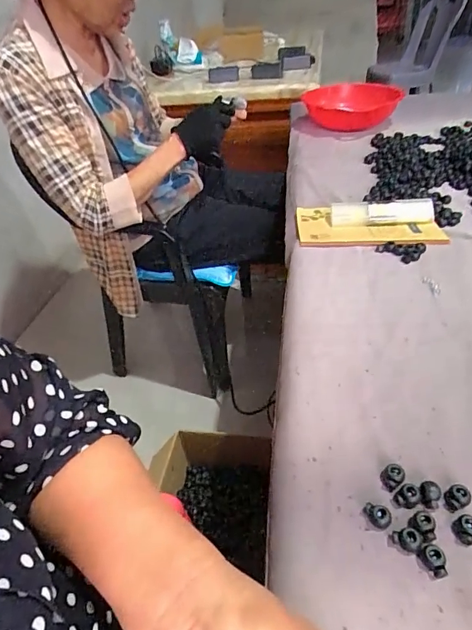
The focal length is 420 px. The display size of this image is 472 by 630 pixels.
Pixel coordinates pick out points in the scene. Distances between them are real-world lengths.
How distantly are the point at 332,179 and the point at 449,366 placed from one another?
0.60 m

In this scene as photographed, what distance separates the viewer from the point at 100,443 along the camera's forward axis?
1.021 ft

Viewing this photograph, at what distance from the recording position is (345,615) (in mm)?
277

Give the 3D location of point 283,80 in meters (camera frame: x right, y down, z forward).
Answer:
(0.202, -1.004, 1.809)

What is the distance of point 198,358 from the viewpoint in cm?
139.1

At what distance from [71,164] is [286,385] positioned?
1.922 feet

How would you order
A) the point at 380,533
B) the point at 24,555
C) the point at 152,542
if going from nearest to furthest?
the point at 24,555
the point at 152,542
the point at 380,533

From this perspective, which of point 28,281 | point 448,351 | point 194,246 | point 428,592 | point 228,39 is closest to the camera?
point 428,592

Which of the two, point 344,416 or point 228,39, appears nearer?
point 344,416

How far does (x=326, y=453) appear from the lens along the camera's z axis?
36.4cm

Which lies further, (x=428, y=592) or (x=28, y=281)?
(x=28, y=281)

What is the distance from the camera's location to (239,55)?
235.1cm

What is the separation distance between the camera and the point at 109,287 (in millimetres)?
976

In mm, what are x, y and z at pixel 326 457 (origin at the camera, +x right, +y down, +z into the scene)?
(77, 122, 362)

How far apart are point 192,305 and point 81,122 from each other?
1.476 ft

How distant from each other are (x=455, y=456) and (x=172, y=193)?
754 mm

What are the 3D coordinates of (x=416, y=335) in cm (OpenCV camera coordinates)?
(20.1, 2.3, 46.9)

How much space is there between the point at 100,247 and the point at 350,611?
0.82m

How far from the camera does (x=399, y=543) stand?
304mm

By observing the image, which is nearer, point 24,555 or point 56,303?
point 24,555

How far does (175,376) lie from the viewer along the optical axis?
141.0cm

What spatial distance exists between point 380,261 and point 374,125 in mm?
682

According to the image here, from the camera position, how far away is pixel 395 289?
0.53m
